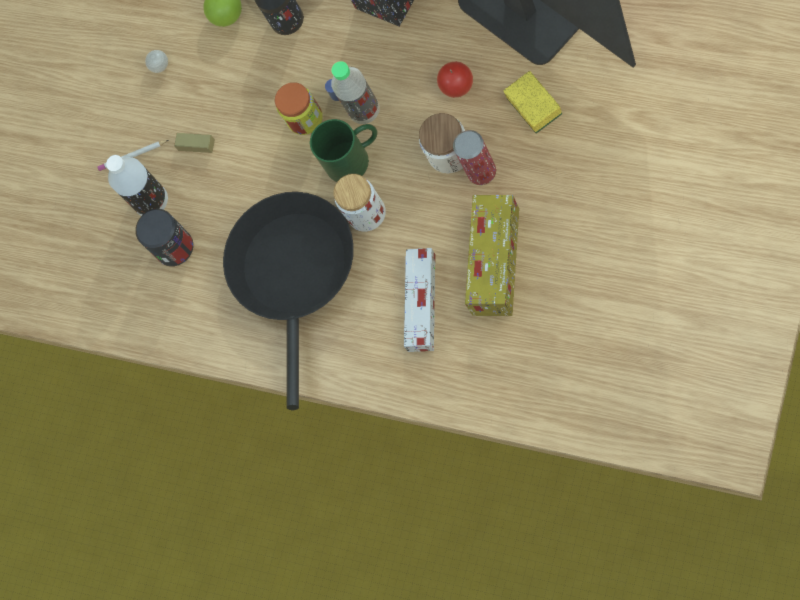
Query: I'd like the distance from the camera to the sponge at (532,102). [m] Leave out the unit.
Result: 3.41
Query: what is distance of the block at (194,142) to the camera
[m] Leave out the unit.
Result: 3.54
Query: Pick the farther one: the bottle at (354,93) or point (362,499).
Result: point (362,499)
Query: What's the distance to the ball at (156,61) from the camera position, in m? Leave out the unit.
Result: 3.60
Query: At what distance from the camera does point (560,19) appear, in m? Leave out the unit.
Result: 3.47
